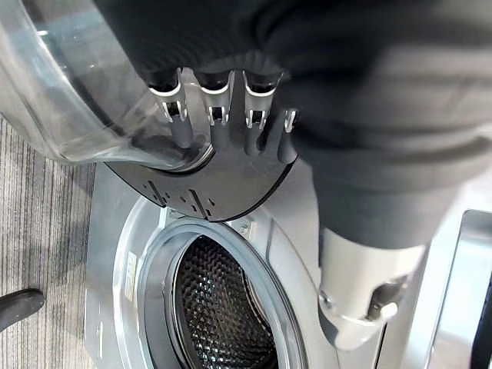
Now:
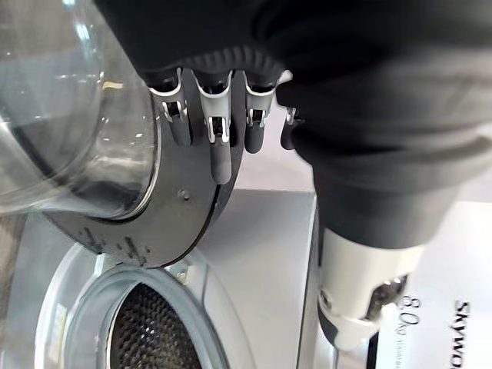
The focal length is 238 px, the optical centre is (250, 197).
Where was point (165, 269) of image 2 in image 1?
[227, 224]
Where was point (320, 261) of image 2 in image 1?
on the gripper
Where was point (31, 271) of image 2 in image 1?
[104, 222]
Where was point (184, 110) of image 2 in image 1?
on the gripper
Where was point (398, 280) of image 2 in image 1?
on the gripper
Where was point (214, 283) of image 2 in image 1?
[279, 238]
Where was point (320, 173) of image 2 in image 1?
on the gripper
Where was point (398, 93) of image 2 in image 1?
on the gripper
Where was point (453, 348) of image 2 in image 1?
out of view
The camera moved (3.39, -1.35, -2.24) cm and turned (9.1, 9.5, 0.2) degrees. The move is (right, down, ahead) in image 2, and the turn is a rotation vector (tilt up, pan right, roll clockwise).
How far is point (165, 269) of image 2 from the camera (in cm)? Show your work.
Match in image 1: (227, 224)
Lens distortion: small
Corrected for the turn = (227, 224) rotated by (-9.1, -9.5, -0.2) degrees = (185, 265)
Shift in x = 185 − 165 = 20 px
Pixels from centre = 185 − 250 = -65 px
Depth = (focal length × move right − pixels from centre × move ahead) / shift = (238 × 3.39 − (-65) × (-2.24)) / 20 = (806.82 − 145.6) / 20 = 661.22 / 20 = 33.1 cm
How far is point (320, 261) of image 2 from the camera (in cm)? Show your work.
Match in image 1: it moves with the camera, so can't triangulate
Estimated depth ≈ 9.8 cm
